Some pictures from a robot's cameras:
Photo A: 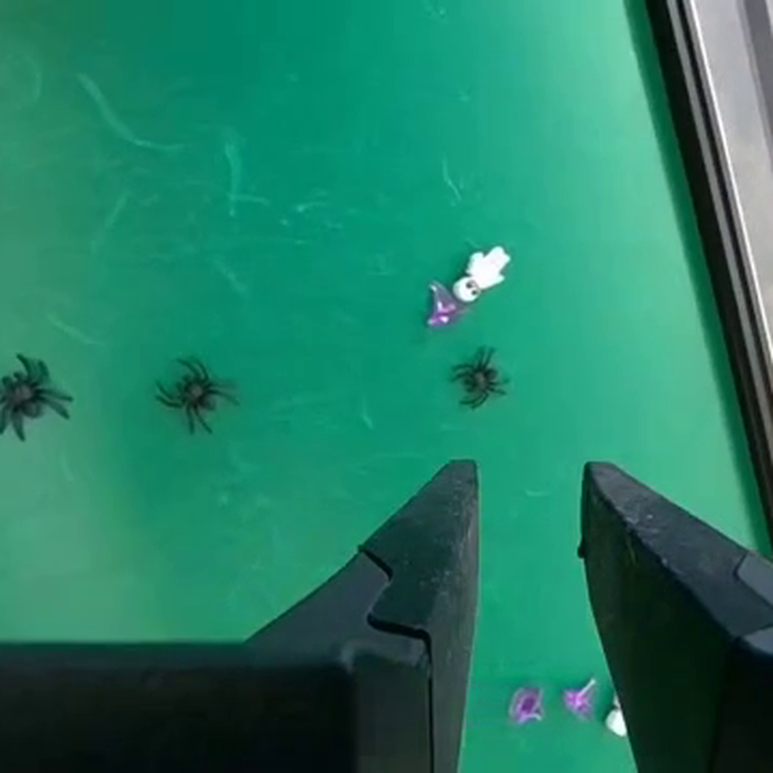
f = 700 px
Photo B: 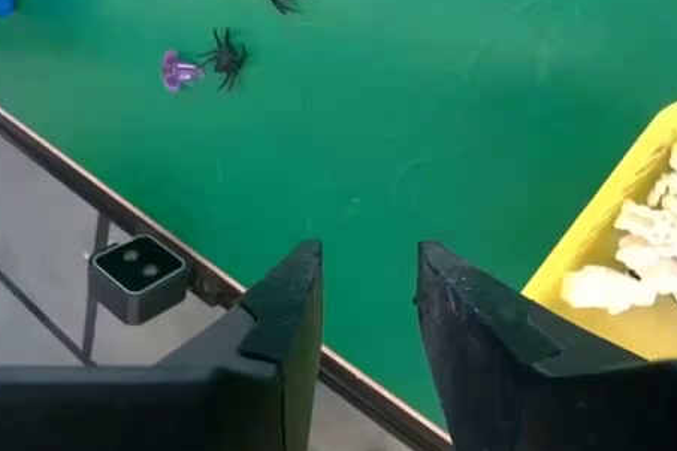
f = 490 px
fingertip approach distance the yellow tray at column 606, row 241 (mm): 69
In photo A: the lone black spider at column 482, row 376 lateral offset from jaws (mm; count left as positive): 10
